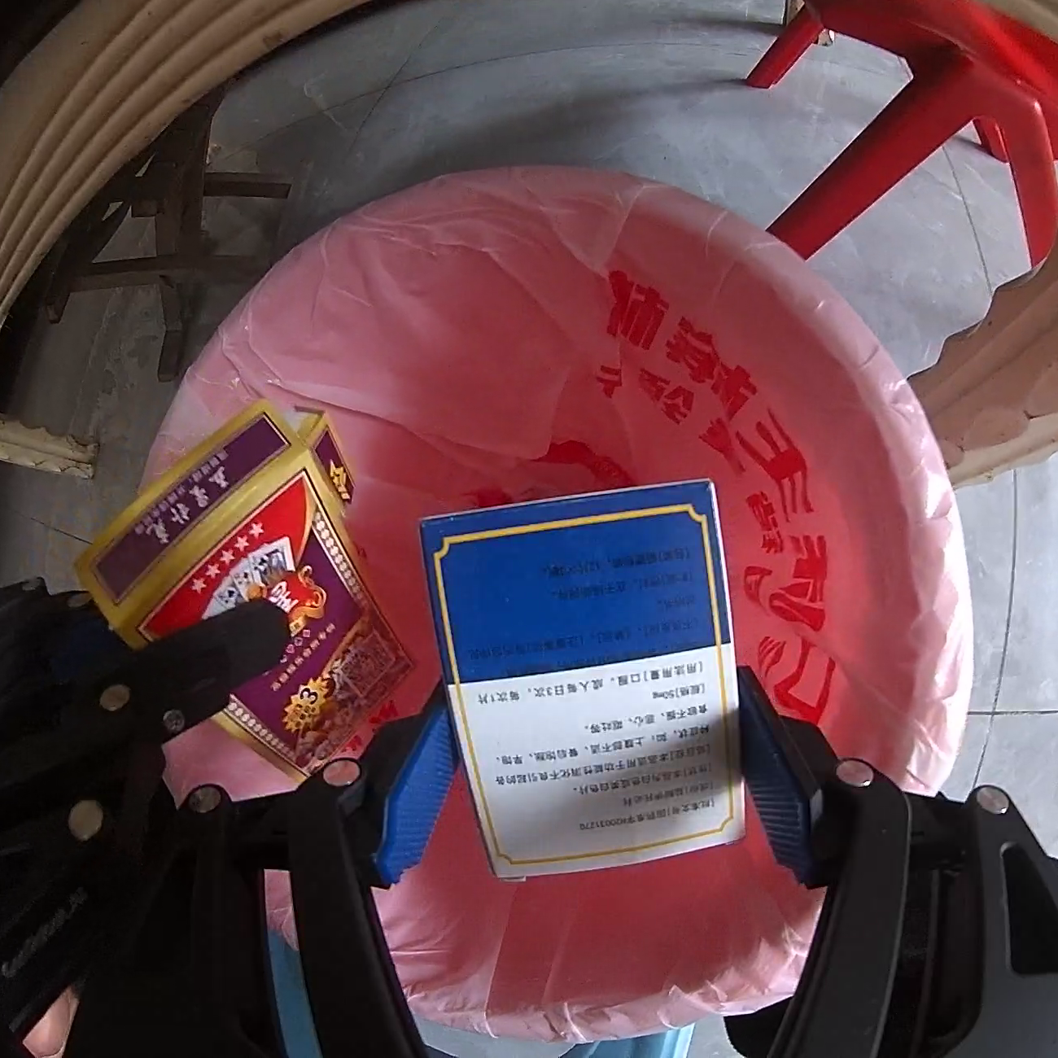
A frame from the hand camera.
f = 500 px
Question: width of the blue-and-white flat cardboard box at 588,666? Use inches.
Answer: 2.4 inches.

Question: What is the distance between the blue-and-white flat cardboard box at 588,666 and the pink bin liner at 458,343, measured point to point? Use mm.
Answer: 143 millimeters.

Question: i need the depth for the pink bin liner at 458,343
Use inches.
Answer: 7.1 inches.

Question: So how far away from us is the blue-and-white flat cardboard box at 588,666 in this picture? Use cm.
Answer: 9.8 centimeters.

